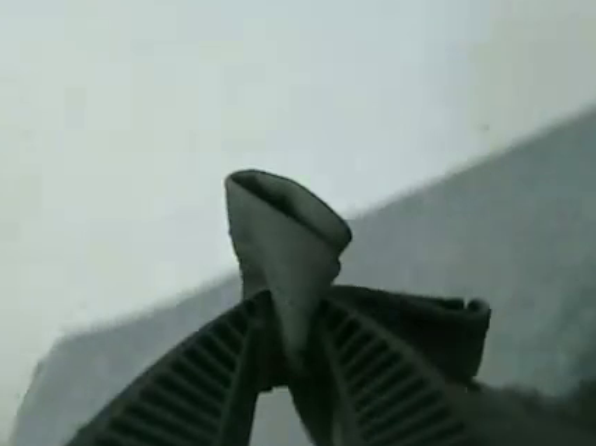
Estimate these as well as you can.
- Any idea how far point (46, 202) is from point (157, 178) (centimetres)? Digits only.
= 10
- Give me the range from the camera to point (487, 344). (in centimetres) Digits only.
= 45
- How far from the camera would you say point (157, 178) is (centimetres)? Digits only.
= 57
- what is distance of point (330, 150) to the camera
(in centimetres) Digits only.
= 56
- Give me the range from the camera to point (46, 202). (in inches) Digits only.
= 22
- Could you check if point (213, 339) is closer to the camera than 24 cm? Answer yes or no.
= Yes.
